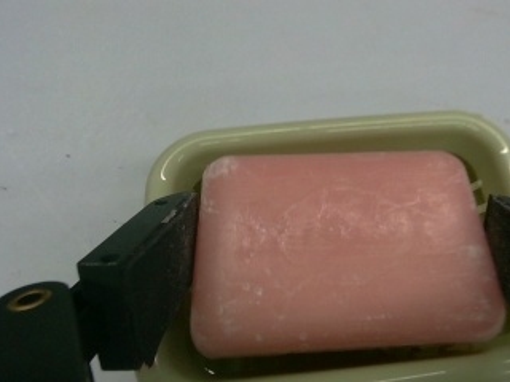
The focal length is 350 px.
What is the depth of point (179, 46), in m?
0.175
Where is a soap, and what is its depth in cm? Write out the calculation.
Pixel: (345, 265)
Edges: (339, 155), (349, 349)
Apparent size = √((349 - 339)² + (349 - 155)²) = 194 px
Physical size ≈ 5.0 cm
Distance from the camera = focal length × physical size / apparent size = 350 × 5.0 / 194 = 9.0 cm
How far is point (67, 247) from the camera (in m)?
0.129
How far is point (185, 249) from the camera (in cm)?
8.1
